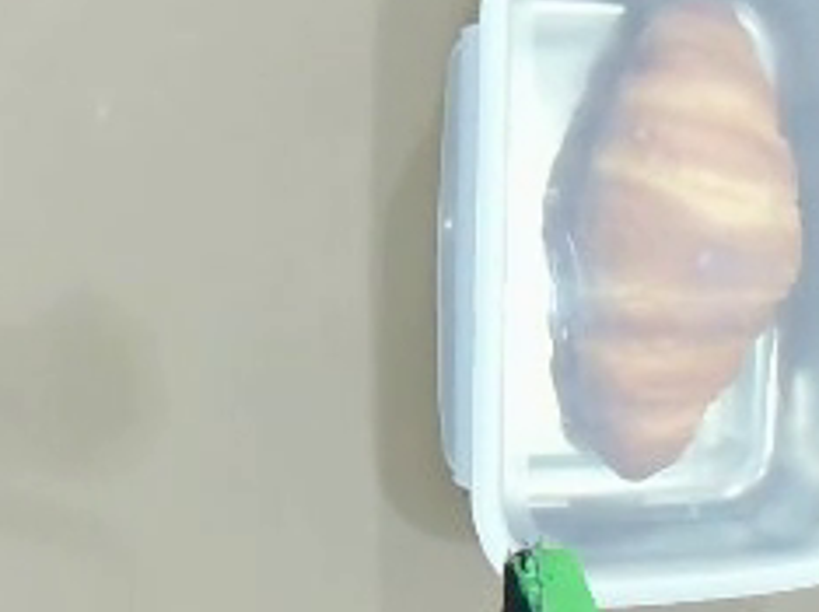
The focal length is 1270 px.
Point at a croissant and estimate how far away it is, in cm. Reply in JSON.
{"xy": [673, 211], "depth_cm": 38.3}
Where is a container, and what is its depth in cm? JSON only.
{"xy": [782, 491], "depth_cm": 39.5}
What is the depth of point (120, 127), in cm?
36.8
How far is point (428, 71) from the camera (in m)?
0.378
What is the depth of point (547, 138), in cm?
38.5
